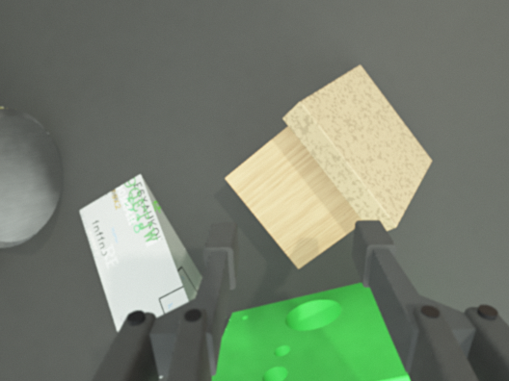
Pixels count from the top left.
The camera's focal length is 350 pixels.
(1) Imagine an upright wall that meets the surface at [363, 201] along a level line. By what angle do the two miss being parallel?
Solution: about 54 deg
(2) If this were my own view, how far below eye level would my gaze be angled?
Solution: about 79 deg
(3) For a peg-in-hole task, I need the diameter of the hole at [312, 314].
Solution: about 4 cm
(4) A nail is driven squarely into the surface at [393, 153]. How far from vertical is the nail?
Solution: about 54 deg
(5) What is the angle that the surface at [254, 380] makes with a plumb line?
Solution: about 0 deg
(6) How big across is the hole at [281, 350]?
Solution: about 1 cm
